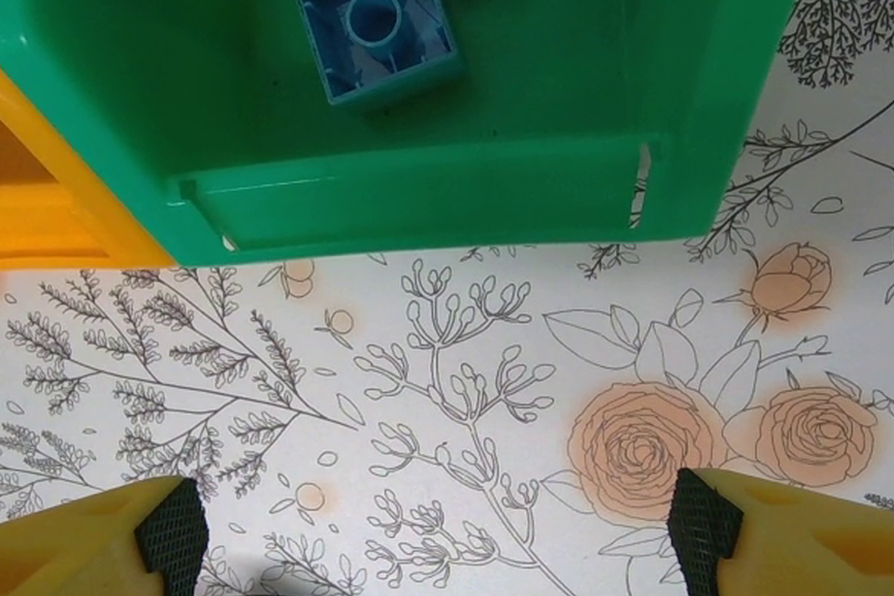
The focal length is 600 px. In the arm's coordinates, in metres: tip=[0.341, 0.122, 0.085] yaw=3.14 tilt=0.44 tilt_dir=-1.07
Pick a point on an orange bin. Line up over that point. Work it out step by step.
Orange bin: at (23, 205)
Where the gripper would land: (491, 387)
Gap right in the picture ≈ -0.104 m
Gap up in the picture ≈ 0.051 m
Picture right, in the arm's axes = (cos(yaw), sin(yaw)) = (cos(3.14), sin(3.14)) = (-1.000, 0.002)
Picture up, in the arm's axes = (-sin(yaw), cos(yaw)) = (-0.002, -1.000)
Move = gap right · picture right + gap up · picture up = -0.104 · (-1.000, 0.002) + 0.051 · (-0.002, -1.000) = (0.104, -0.051) m
Target = tip + move = (0.341, 0.122) + (0.104, -0.051) = (0.445, 0.071) m
Length of the move = √(0.104² + (-0.051)²) = 0.116 m
Lined up before moving (within 0.02 m)? 0.116 ≥ 0.02, so no
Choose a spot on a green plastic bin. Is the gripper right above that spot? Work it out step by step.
Green plastic bin: at (617, 37)
Where the gripper would land: (491, 387)
Gap right in the picture ≈ 0.033 m
Gap up in the picture ≈ 0.090 m
Picture right, in the arm's axes = (cos(yaw), sin(yaw)) = (cos(3.14), sin(3.14)) = (-1.000, 0.002)
Picture up, in the arm's axes = (-sin(yaw), cos(yaw)) = (-0.002, -1.000)
Move = gap right · picture right + gap up · picture up = 0.033 · (-1.000, 0.002) + 0.090 · (-0.002, -1.000) = (-0.033, -0.090) m
Target = tip + move = (0.341, 0.122) + (-0.033, -0.090) = (0.308, 0.032) m
Length of the move = √((-0.033)² + (-0.090)²) = 0.096 m
Lined up (within 0.02 m)? 0.096 ≥ 0.02, so no
